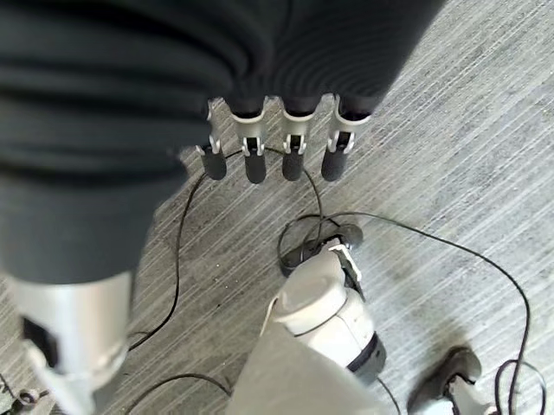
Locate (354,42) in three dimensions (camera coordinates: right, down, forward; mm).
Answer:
(22, -42, 65)

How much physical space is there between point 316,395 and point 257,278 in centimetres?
37.5

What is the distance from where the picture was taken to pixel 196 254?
1.791 ft

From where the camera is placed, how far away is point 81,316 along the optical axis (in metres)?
0.062

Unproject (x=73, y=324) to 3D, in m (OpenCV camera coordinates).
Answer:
(-0.043, 0.024, 0.062)

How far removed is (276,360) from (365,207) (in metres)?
0.366

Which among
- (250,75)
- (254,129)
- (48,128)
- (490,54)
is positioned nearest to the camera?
(48,128)

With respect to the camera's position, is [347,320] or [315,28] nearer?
[315,28]

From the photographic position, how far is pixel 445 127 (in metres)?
0.471

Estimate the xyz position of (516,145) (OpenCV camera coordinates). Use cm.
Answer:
(42.6, -12.7, 46.0)

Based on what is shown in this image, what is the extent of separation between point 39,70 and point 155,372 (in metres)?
0.666

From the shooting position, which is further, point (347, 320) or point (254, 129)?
point (347, 320)

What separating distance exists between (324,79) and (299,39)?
0.017 metres

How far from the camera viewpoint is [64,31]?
4.1 cm

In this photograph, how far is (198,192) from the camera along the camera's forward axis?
0.537 m

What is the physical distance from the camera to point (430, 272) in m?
0.500

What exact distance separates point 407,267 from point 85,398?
534 mm

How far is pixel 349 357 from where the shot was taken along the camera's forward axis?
0.821ft

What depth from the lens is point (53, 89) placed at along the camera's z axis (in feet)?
0.146

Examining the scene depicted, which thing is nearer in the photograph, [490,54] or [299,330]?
[299,330]

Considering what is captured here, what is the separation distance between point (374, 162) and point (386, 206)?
0.271 ft

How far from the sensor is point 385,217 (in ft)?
1.634

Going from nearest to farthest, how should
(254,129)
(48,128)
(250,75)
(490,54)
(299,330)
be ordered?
(48,128) → (250,75) → (254,129) → (299,330) → (490,54)
